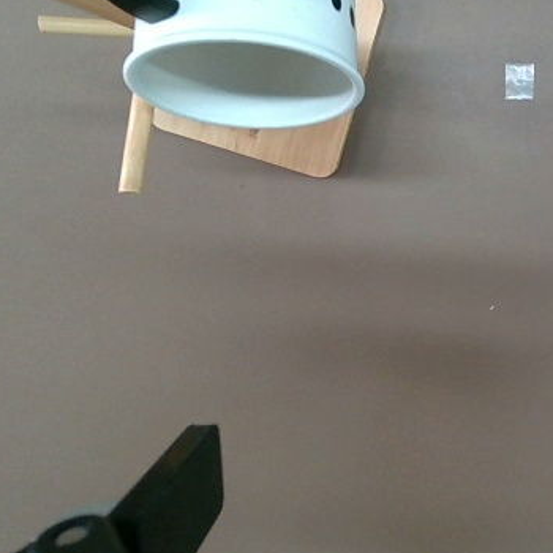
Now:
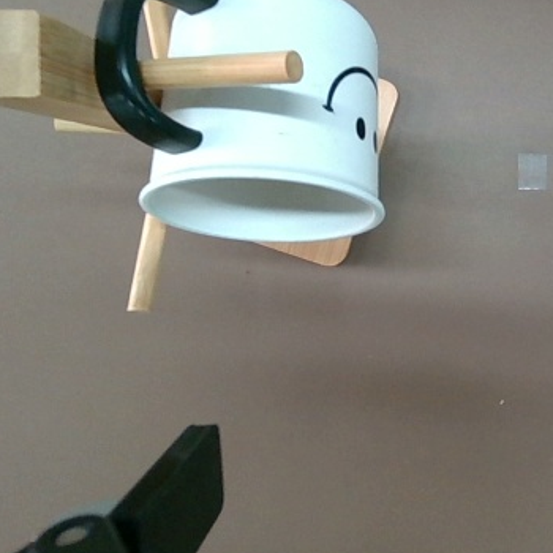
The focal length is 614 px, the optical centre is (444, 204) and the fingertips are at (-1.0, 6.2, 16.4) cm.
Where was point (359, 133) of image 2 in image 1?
[335, 4]
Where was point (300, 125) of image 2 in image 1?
out of view
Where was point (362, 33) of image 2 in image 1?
out of view
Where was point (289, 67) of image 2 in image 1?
out of view
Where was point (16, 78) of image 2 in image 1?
out of view
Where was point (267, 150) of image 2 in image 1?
[243, 15]
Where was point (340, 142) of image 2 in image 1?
[315, 10]
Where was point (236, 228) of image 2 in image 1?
[221, 113]
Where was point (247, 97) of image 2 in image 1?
out of view
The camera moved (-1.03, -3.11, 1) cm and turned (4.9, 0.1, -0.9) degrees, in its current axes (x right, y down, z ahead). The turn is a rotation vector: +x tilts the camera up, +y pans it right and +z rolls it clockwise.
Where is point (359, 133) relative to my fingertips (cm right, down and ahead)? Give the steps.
In image 1: (335, 4)
Lens distortion: small
Corrected for the turn = (335, 4) rotated by (-4.9, -0.1, 0.9) degrees = (339, 59)
Shift in y = 59 − 133 = -74 px
Pixels from centre = 59 − 204 = -145 px
Depth = (focal length × move down − pixels from centre × move ahead) / shift = (614 × (-3.11) − (-145) × 1) / (-74) = (-1909.54 − (-145)) / (-74) = -1764.54 / (-74) = 23.8 cm
Right of the camera = (x − centre x) × depth / focal length = (359 − 444) × 23.8 / 614 = -3.3 cm
Down from the camera = (y − centre y) × depth / focal length = (133 − 204) × 23.8 / 614 = -2.8 cm
From the fingertips = (right, down, depth) − fingertips = (-3.3, -2.8, 23.8) − (-1.0, 6.2, 16.4) = (-2.3, -9.0, 7.4) cm
Between the fingers? no
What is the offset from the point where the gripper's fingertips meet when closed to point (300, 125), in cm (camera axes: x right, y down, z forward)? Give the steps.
In image 1: out of view, so can't triangulate
Depth by eye ≈ 22.1 cm
Right of the camera = (x − centre x) × depth / focal length = (300 − 444) × 22.1 / 614 = -5.2 cm
Down from the camera = (y − centre y) × depth / focal length = (125 − 204) × 22.1 / 614 = -2.8 cm
From the fingertips = (right, down, depth) − fingertips = (-5.2, -2.8, 22.1) − (-1.0, 6.2, 16.4) = (-4.2, -9.0, 5.7) cm
Between the fingers? no
